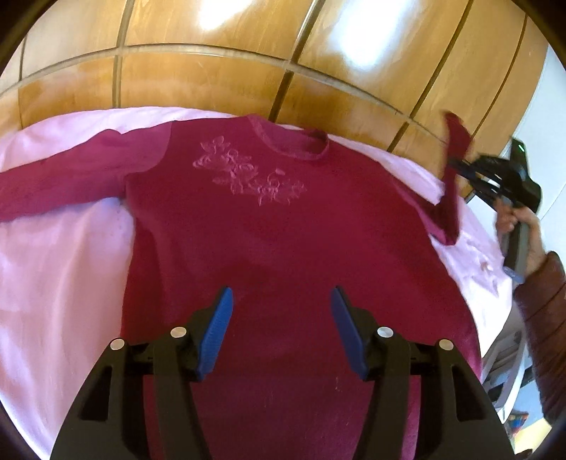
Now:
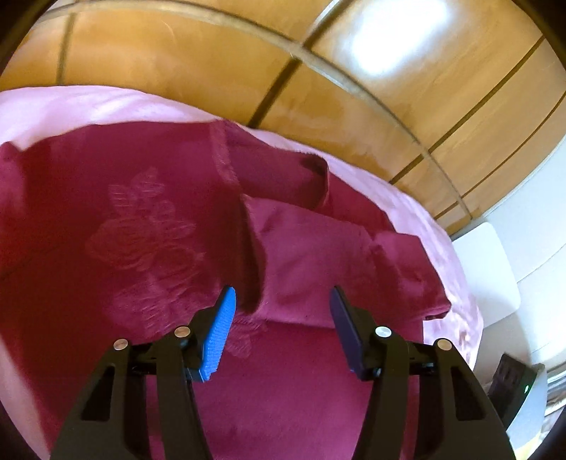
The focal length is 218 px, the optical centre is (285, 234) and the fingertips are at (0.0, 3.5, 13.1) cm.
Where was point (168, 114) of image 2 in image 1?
[218, 115]
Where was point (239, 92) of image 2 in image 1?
[256, 102]
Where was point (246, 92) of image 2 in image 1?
[261, 101]
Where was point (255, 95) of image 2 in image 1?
[268, 102]
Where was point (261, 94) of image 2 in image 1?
[271, 101]
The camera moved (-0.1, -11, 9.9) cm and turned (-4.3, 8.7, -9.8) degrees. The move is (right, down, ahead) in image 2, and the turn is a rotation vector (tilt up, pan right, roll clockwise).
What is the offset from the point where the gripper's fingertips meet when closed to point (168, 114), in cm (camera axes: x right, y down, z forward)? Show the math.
Same point in image 1: (218, 115)
Lens distortion: too large to triangulate
Depth ≈ 18.6 cm
Right of the camera ≈ -12.7 cm
Down from the camera ≈ -13.0 cm
Offset = (right, down, depth) - fingertips = (-12.7, -13.0, 18.6) - (0.0, 3.5, 13.1) = (-12.7, -16.5, 5.5) cm
Between the fingers? no
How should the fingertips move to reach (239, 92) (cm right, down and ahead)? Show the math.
Same point in image 1: (256, 102)
Lens distortion: too large to triangulate
Depth ≈ 25.2 cm
Right of the camera ≈ -6.4 cm
Down from the camera ≈ -19.7 cm
Offset = (right, down, depth) - fingertips = (-6.4, -19.7, 25.2) - (0.0, 3.5, 13.1) = (-6.4, -23.2, 12.1) cm
Between the fingers? no
